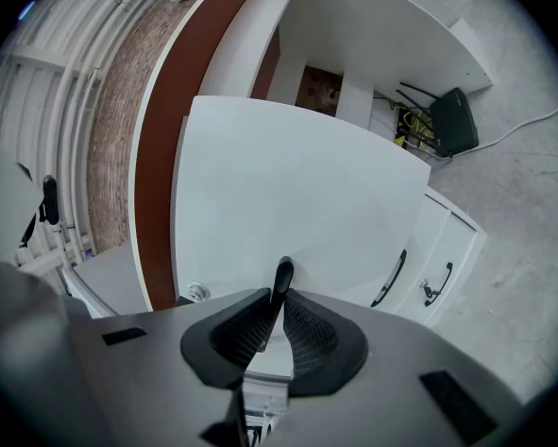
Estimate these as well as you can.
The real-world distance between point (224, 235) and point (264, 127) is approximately 3.1 inches.
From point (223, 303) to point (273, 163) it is 3.6 inches.
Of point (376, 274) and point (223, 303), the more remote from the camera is point (376, 274).
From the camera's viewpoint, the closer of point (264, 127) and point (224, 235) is point (264, 127).
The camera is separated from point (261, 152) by 3.3 inches.
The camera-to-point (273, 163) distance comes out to 3.4 inches.
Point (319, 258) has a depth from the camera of 4.0 inches.
